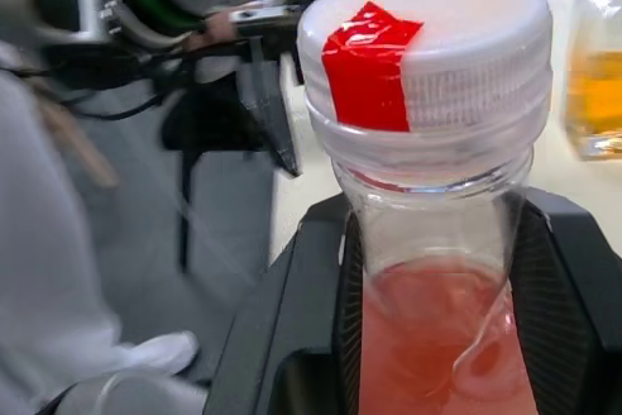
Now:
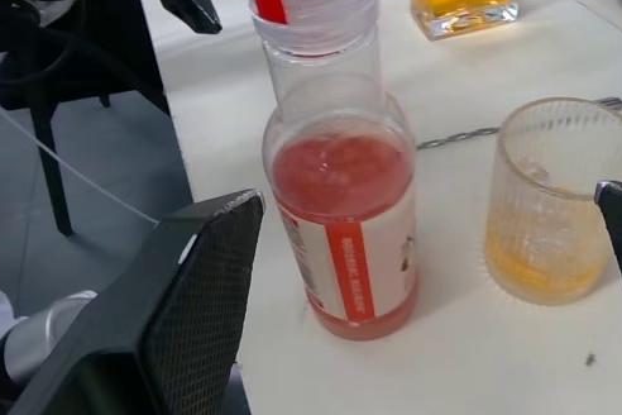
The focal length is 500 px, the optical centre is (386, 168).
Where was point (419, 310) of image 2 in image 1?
out of view
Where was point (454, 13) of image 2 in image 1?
[616, 132]
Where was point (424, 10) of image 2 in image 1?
[576, 124]
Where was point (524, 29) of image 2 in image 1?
out of view
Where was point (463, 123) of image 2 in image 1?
hidden
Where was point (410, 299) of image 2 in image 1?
out of view
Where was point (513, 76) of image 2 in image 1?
out of view
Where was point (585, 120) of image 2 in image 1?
out of view
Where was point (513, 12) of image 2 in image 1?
out of view
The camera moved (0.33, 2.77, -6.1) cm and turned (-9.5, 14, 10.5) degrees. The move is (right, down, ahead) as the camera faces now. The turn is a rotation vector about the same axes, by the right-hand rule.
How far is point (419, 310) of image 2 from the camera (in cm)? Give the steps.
In image 1: out of view, so can't triangulate
Depth ≈ 27.6 cm
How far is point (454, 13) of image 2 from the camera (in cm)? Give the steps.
In image 1: (616, 132)
Lens distortion: small
Corrected for the turn = (616, 132) rotated by (9.5, -14, -10.5) degrees = (469, 24)
Shift in x = 469 - 454 = 15 px
Pixels from centre = 469 - 386 = 83 px
Depth = (focal length * move right - pixels from centre * move ahead) / shift = (500 * 0.33 - 83 * (-6.1)) / 15 = (165 - (-506.3)) / 15 = 671.3 / 15 = 44.8 cm
